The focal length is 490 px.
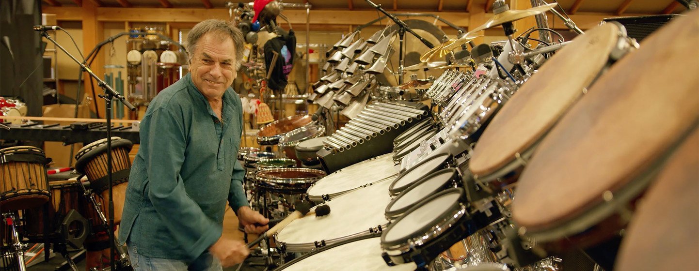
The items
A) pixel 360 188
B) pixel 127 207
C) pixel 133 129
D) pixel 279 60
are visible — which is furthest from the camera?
pixel 279 60

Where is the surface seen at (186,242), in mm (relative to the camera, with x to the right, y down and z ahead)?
(-614, 403, 1864)

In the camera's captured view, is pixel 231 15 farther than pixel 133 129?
Yes

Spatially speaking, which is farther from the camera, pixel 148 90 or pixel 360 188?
pixel 148 90

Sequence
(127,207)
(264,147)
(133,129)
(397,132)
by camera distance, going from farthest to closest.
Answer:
(264,147)
(133,129)
(397,132)
(127,207)

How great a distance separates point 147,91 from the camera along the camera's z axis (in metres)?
9.60

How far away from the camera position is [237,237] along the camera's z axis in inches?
199

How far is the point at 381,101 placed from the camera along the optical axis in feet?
15.1

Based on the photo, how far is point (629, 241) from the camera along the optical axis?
1.86 feet

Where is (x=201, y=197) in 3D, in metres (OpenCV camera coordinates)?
(-0.61, 0.26, 2.04)

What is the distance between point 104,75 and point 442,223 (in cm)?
1034

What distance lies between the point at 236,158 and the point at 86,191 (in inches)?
81.8

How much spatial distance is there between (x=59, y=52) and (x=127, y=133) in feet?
21.9

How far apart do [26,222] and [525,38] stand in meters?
3.59

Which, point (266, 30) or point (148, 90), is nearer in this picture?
point (266, 30)

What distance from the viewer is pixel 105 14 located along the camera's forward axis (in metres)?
9.84

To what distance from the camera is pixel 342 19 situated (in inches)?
377

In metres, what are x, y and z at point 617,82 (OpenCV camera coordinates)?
(0.40, -0.08, 0.74)

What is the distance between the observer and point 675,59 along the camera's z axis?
643 millimetres

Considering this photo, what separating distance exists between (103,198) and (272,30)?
3632 millimetres

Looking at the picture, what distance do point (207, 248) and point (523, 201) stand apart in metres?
1.45

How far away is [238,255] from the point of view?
6.02 ft

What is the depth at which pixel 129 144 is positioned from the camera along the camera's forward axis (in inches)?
155
